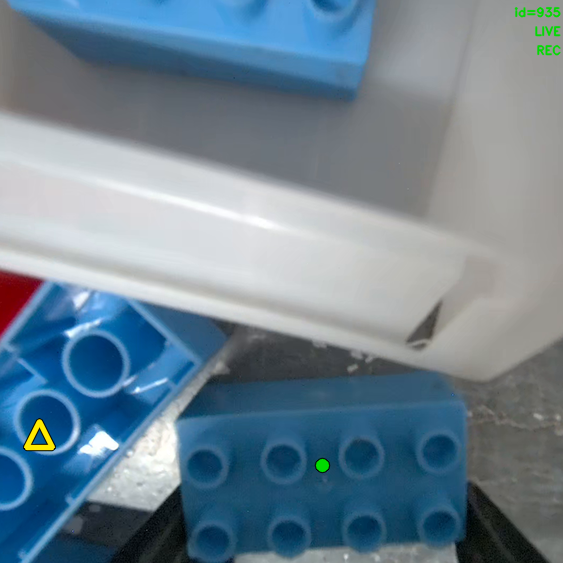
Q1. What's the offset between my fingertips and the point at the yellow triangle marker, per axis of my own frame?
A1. 6.0 cm left, 3.0 cm up and 0.7 cm back

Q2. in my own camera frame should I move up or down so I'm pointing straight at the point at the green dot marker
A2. up

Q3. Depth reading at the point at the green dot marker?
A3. ~7.6 cm

